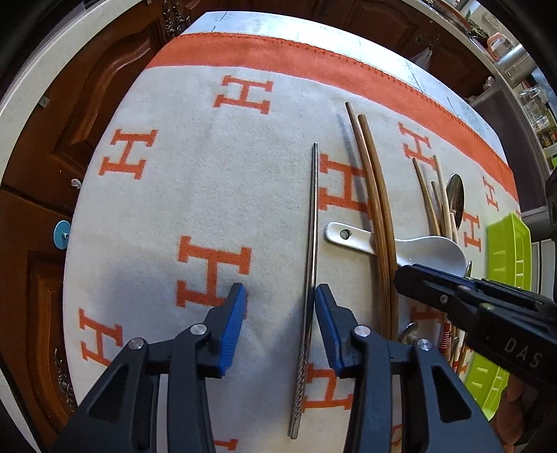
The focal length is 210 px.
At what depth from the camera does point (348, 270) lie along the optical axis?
0.137 metres

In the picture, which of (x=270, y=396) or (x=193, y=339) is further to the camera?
(x=270, y=396)

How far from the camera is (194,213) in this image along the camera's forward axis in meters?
0.129

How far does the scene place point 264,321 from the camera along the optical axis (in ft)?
0.408

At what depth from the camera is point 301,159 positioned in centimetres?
14.5

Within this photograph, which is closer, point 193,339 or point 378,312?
point 193,339

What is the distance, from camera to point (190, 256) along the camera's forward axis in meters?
0.124

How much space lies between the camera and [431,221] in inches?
6.03

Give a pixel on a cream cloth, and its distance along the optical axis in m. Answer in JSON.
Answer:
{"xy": [195, 194], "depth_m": 0.130}

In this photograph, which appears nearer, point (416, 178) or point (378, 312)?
point (378, 312)

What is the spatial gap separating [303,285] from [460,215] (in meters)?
0.165

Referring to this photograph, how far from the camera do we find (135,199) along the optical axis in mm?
124

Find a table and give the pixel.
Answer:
(243, 21)

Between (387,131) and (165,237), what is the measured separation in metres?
0.204

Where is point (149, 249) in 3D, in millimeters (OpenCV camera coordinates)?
(-82, 8, 120)

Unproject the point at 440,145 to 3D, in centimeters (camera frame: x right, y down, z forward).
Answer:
(18.8, -10.5, 17.7)

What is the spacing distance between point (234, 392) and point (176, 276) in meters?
0.086

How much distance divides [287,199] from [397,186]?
96 mm

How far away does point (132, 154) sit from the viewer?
0.419 ft
